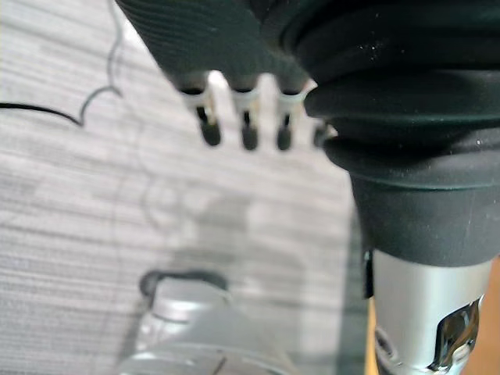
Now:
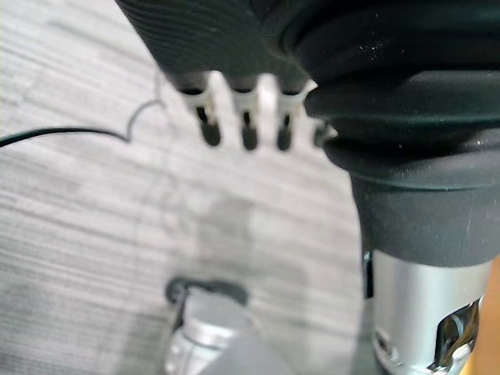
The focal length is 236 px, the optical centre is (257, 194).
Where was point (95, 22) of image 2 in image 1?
[35, 14]
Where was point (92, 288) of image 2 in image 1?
[61, 292]
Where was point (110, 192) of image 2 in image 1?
[69, 192]
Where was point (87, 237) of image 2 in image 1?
[49, 240]
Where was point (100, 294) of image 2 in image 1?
[70, 298]
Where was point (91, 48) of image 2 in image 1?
[32, 43]
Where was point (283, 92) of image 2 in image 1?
on the gripper
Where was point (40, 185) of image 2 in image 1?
out of view
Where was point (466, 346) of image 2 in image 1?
on the gripper
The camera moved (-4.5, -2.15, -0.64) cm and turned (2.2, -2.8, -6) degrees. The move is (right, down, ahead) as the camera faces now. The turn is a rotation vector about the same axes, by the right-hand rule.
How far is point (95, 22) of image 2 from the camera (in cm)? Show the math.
Match in image 1: (35, 14)
Lens distortion: too large to triangulate
Depth by eye ≈ 59.4 cm
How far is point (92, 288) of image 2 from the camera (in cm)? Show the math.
Match in image 1: (61, 292)
Lens distortion: small
Corrected for the turn = (61, 292) rotated by (-2.2, 2.8, 6) degrees = (68, 279)
Shift in x = 68 − 92 = -24 px
Pixels from centre = 68 − 257 = -189 px
Depth = (focal length × move right − pixels from centre × move ahead) ÷ shift = (236 × (-4.5) − (-189) × (-0.64)) ÷ (-24) = (-1062 − 120.96) ÷ (-24) = -1182.96 ÷ (-24) = 49.3 cm
